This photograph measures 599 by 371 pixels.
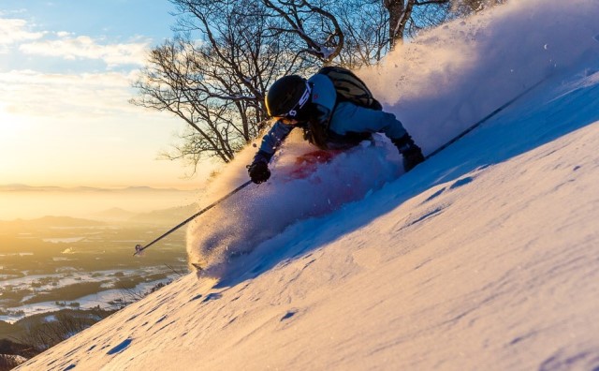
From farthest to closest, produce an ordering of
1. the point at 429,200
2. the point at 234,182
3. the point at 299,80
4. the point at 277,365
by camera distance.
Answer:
the point at 234,182 > the point at 299,80 > the point at 429,200 > the point at 277,365

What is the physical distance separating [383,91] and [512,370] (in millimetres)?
5210

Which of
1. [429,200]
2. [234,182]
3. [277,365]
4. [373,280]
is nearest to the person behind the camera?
[277,365]

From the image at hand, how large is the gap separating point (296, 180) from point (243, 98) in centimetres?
1207

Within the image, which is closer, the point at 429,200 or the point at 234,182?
the point at 429,200

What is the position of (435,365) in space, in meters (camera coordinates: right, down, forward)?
(0.29, 0.39, 1.09)

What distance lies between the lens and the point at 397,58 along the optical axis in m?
6.07

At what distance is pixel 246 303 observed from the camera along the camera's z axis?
303cm

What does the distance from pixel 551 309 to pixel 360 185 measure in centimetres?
384

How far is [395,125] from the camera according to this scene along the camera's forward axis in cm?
470

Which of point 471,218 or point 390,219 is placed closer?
point 471,218

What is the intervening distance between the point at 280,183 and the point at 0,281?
85.2m

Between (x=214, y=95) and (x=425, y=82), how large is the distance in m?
13.1

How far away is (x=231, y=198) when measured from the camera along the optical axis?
17.3ft

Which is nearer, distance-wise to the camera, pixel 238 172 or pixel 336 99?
pixel 336 99

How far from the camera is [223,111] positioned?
1906 centimetres

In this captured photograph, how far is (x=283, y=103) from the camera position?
4.64 metres

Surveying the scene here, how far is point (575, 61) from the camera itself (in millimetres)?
4703

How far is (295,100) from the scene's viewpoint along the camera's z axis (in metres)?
4.60

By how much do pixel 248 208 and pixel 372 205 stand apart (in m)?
1.51

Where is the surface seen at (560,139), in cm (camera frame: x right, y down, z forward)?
(143, -25, 276)

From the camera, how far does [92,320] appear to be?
41.5 feet

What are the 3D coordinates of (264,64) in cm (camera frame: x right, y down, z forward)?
(-121, -419, 1739)
